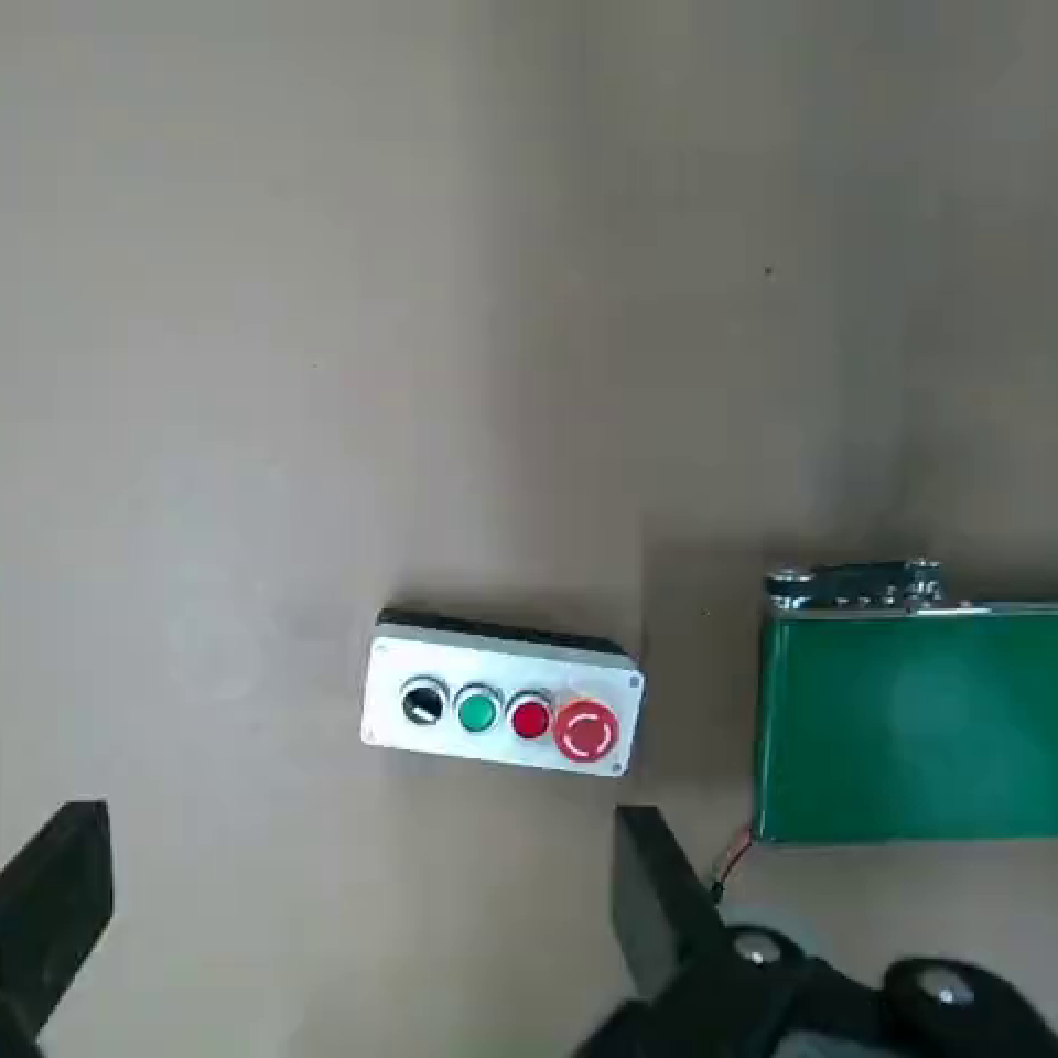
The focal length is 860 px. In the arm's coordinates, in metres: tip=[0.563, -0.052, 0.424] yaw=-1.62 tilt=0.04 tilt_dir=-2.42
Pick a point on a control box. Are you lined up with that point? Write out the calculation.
Control box: pixel (501, 702)
Going straight down, the gripper lands at: (394, 518)
Gap right in the image ≈ 0.066 m
Gap up in the image ≈ -0.105 m
Image right, in the arm's axes = (cos(yaw), sin(yaw)) = (cos(-1.62), sin(-1.62)) = (-0.049, -0.999)
Image up, in the arm's axes = (-sin(yaw), cos(yaw)) = (0.999, -0.049)
Move = gap right × image right + gap up × image up = 0.066 × (-0.049, -0.999) + (-0.105) × (0.999, -0.049) = (-0.108, -0.061) m
Goal = tip + move = (0.563, -0.052) + (-0.108, -0.061) = (0.455, -0.113) m
Distance to move = √((-0.108)² + (-0.061)²) = 0.124 m
Lined up (within 0.02 m)? 0.124 ≥ 0.02, so no
